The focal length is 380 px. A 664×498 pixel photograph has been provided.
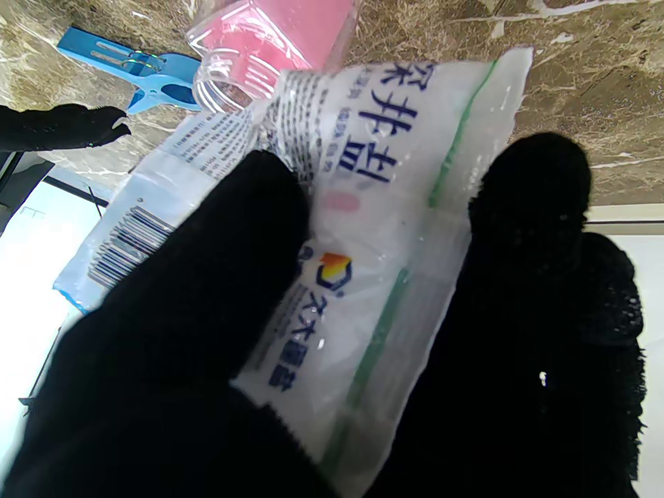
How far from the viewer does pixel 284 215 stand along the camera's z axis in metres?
0.075

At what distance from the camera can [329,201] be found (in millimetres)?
77

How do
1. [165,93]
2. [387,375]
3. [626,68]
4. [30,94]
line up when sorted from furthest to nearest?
[30,94]
[165,93]
[626,68]
[387,375]

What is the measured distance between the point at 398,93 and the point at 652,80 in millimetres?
293

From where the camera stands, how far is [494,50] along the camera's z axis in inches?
10.46

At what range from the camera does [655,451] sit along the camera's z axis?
1.209 feet

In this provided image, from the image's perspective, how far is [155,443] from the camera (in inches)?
1.96

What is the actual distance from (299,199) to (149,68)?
0.378 m

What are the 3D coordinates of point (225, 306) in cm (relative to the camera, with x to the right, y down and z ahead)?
(-1.8, 1.0, 6.6)

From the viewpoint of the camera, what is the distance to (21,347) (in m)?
2.697

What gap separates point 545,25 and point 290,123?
0.244m

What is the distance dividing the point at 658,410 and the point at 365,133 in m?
0.508

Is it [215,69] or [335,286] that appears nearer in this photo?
[335,286]

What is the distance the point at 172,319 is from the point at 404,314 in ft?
0.131

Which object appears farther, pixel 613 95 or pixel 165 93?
pixel 165 93

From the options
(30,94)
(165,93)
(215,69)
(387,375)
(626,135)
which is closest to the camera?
(387,375)

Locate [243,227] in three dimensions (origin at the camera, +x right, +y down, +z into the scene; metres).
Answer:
(-0.016, -0.004, 0.071)

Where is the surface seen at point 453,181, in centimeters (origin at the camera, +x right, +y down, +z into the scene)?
(2.4, -1.3, 7.3)

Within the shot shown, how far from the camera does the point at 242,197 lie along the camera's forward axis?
74 mm

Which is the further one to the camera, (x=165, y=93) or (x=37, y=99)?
(x=37, y=99)

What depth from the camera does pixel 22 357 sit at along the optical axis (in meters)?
2.701

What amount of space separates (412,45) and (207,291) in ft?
0.930

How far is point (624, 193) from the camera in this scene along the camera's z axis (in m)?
0.388
